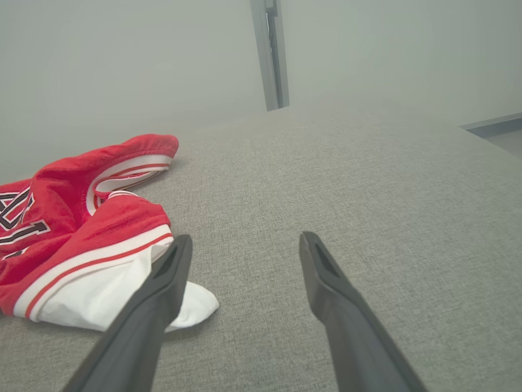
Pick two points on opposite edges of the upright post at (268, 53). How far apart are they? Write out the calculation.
Physical span ≈ 6.5 cm
Endpoints: (258, 55), (284, 52)
Span in the image = √((284 - 258)² + (55 - 52)²) = 26 px
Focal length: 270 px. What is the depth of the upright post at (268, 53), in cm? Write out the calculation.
Depth = focal length × physical span / span in the image = 270 × 6.5 / 26 = 67.5 cm
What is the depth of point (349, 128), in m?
0.327
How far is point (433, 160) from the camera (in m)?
0.249
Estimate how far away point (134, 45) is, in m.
0.613
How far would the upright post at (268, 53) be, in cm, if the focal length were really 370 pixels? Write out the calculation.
Depth = focal length × physical span / span in the image = 370 × 6.5 / 26 = 92.5 cm
